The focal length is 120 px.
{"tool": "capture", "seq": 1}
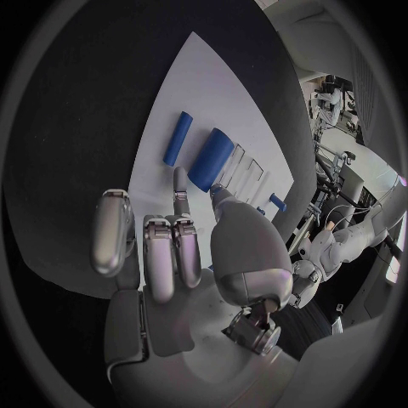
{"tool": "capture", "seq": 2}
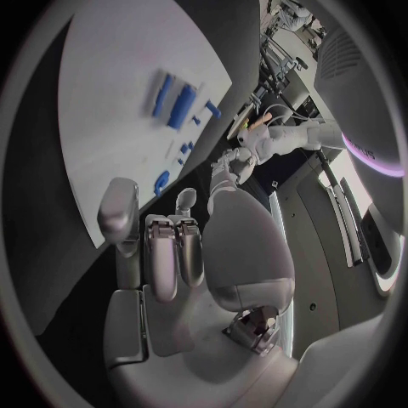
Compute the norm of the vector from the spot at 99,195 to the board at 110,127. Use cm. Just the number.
9.7

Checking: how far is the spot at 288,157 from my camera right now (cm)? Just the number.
198.8

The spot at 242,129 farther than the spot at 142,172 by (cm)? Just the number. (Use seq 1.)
2.5

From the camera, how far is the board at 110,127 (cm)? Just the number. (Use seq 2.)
10.0

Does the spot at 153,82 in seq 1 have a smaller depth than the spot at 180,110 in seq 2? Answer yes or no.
Yes

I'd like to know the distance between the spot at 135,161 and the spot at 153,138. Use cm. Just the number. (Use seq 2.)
5.0

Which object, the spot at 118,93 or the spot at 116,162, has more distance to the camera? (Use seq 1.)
spot at 116,162

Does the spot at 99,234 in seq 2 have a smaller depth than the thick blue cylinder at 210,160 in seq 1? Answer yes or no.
No

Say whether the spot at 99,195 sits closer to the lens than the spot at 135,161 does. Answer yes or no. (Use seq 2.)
Yes

